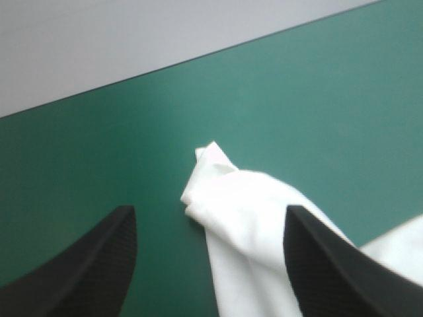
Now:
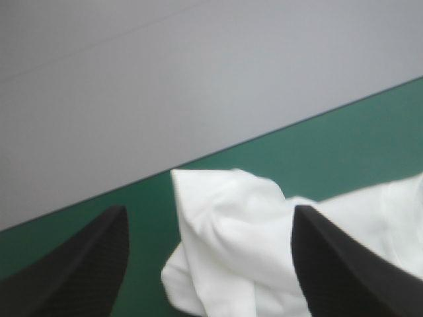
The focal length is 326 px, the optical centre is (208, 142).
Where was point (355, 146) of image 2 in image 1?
[311, 60]
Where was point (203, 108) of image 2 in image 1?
[151, 24]
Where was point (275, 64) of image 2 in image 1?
out of view
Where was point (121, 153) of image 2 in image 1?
[52, 66]
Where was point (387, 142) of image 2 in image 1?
[344, 55]
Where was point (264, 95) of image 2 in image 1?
[219, 12]
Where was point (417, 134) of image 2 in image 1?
[375, 48]
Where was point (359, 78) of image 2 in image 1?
out of view
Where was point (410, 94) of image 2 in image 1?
[369, 14]
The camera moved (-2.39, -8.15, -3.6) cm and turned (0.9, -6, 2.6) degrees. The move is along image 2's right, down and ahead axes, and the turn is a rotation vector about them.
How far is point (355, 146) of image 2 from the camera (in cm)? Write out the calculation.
In image 1: (311, 60)
Lens distortion: small
Without the rotation = (311, 60) rotated by (-0.9, 6, -2.6) degrees = (346, 57)
Shift in y = 57 - 146 = -89 px
Pixels from centre = 57 - 142 = -85 px
Depth = (focal length * move down - pixels from centre * move ahead) / shift = (326 * (-8.15) - (-85) * (-3.6)) / (-89) = (-2656.9 - 306) / (-89) = -2962.9 / (-89) = 33.3 cm
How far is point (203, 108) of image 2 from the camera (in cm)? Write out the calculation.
In image 1: (151, 24)
Lens distortion: small
Without the rotation = (151, 24) rotated by (-0.9, 6, -2.6) degrees = (181, 33)
Shift in y = 33 - 108 = -75 px
Pixels from centre = 33 - 142 = -109 px
Depth = (focal length * move down - pixels from centre * move ahead) / shift = (326 * (-8.15) - (-109) * (-3.6)) / (-75) = (-2656.9 - 392.4) / (-75) = -3049.3 / (-75) = 40.7 cm
